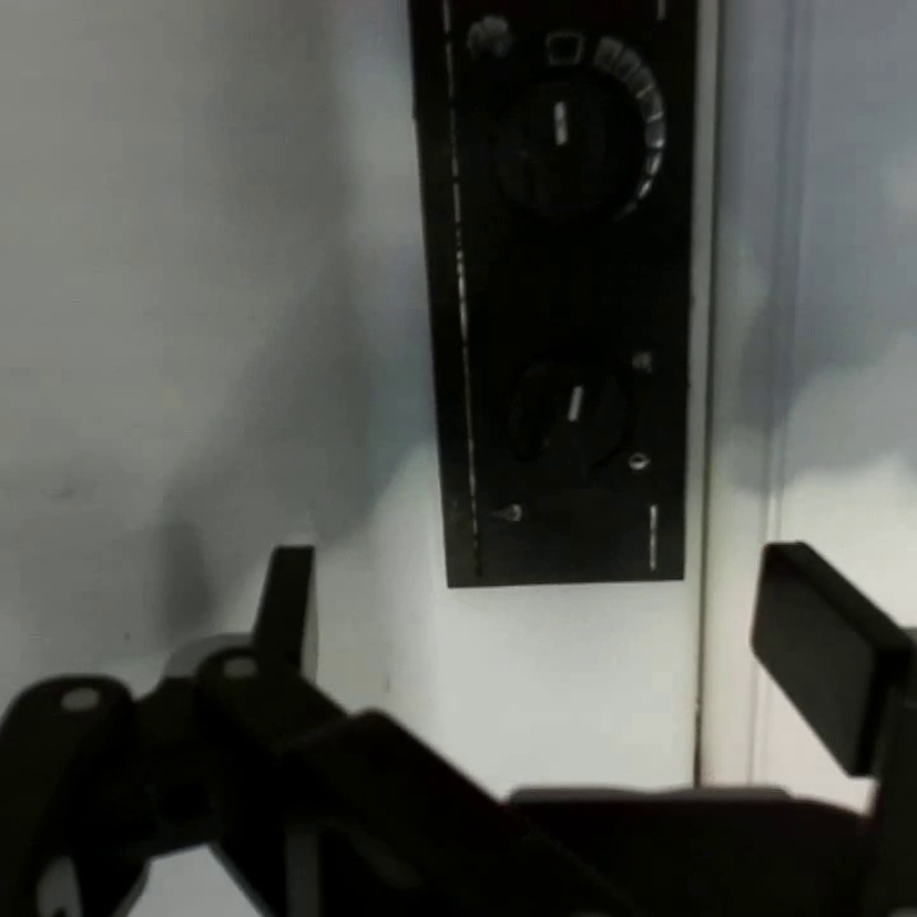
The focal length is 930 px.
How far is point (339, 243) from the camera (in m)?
0.17
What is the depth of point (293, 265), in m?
0.16
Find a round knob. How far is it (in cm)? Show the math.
Pixel: (567, 148)
Edge pixels: (494, 147), (642, 147)
Span in the image = 642 - 494 = 148 px
Physical span ~ 2.7 cm
Depth = focal length * physical span / span in the image = 930 * 2.7 / 148 = 17.0 cm
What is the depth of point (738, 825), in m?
0.09
